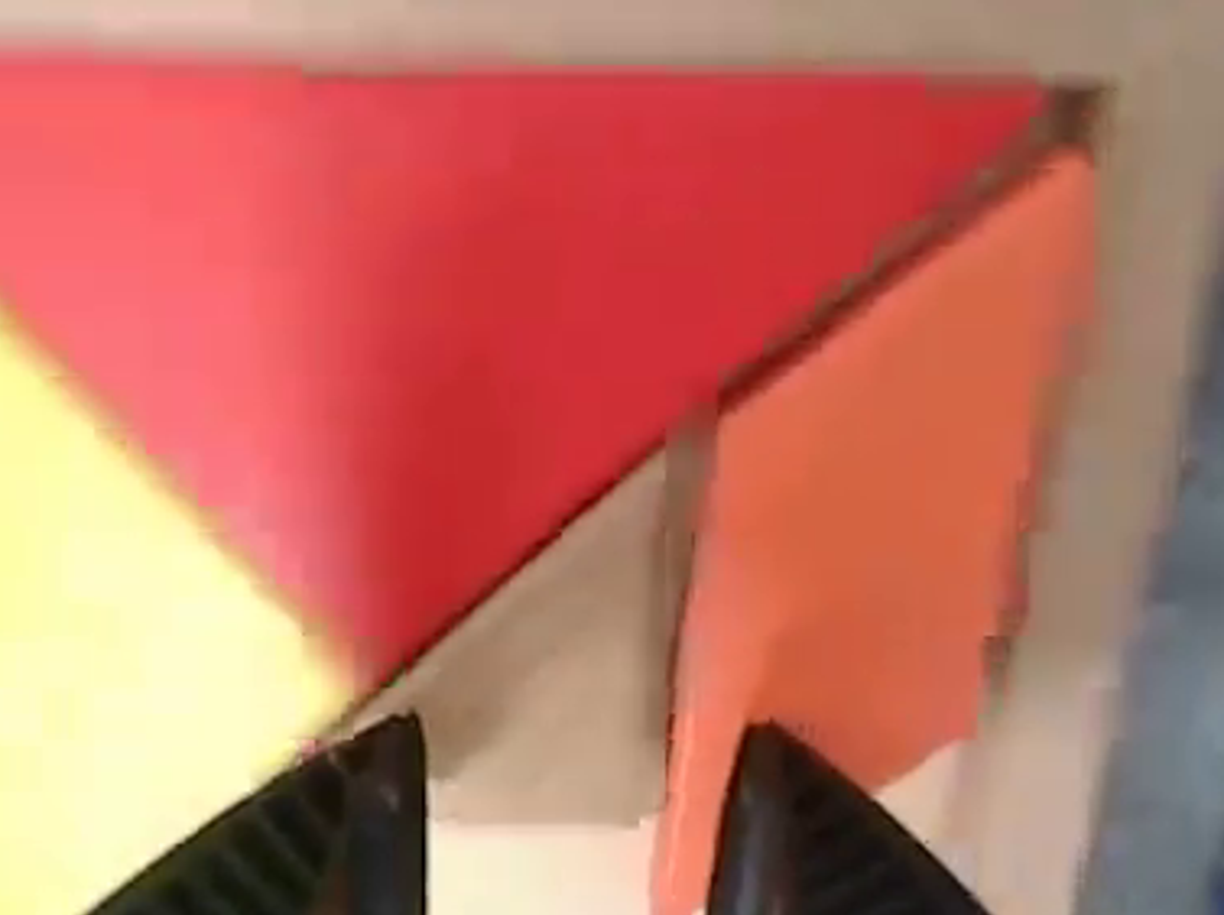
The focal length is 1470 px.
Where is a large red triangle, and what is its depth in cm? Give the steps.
Location: (391, 313)
Edges: (392, 670), (409, 77)
Span in pixels = sqrt((409 - 392)^2 + (670 - 77)^2) = 593 px
Physical span: about 5.1 cm
Depth = focal length * physical span / span in pixels = 1470 * 5.1 / 593 = 12.6 cm
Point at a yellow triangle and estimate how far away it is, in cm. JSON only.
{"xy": [50, 676], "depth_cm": 13.4}
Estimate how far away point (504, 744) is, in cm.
13.5
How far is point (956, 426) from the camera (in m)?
0.119
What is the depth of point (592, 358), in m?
0.120
